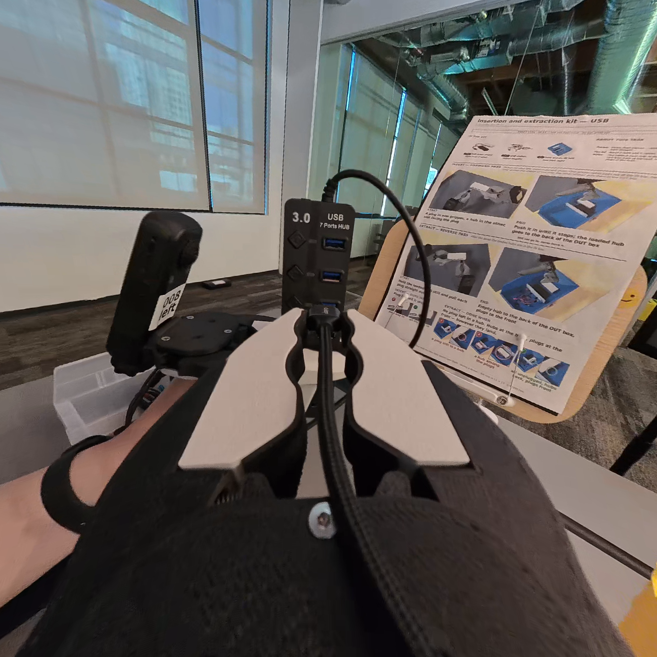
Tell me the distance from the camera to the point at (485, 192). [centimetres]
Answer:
Approximately 42.5 centimetres.
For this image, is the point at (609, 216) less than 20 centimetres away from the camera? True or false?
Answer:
False
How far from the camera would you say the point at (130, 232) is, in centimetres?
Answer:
I'd estimate 235.9 centimetres.
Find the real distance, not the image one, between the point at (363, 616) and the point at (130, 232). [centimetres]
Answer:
Just about 300.2 centimetres.
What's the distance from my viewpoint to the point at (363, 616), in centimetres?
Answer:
It's roughly 4.0 centimetres from the lens.
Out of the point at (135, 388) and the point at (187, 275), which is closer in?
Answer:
That's the point at (187, 275).
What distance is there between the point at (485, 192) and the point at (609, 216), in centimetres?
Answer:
That's roughly 15.3 centimetres.
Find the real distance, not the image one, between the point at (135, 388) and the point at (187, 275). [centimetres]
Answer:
It comes to 35.5 centimetres.
